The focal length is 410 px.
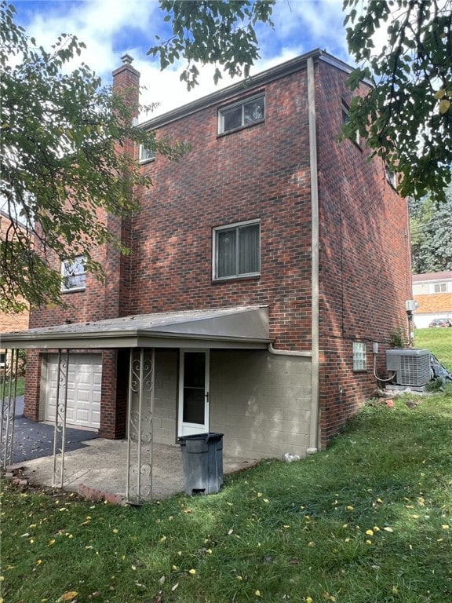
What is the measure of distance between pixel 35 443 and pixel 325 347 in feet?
22.0

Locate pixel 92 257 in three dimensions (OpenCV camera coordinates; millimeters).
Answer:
(-3472, -1157, 10617)

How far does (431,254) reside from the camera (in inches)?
1706

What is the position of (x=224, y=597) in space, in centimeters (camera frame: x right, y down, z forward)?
(-2, 238, 328)

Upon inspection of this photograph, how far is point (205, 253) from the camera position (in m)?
8.82

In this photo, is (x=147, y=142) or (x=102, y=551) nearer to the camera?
(x=102, y=551)

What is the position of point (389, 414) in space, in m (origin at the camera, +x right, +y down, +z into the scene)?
(3.23, 2.24, 8.04)

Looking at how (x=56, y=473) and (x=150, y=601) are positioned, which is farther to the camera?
(x=56, y=473)

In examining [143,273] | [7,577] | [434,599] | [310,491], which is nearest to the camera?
[434,599]

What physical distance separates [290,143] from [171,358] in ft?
16.9

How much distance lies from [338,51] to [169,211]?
15.7 ft

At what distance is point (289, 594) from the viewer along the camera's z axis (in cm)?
324

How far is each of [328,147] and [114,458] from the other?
7.31 m

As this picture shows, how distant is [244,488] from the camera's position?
553 cm

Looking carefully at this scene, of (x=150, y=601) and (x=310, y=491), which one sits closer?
(x=150, y=601)

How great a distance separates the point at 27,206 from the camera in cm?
713

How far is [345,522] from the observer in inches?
168

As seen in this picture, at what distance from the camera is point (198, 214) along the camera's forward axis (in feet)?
29.7

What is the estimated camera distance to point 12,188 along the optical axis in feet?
22.6

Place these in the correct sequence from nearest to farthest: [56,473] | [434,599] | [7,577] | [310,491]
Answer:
1. [434,599]
2. [7,577]
3. [310,491]
4. [56,473]

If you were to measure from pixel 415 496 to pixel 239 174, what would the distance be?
6533mm

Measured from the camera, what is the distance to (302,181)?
301 inches

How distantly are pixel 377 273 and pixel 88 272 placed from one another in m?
7.50
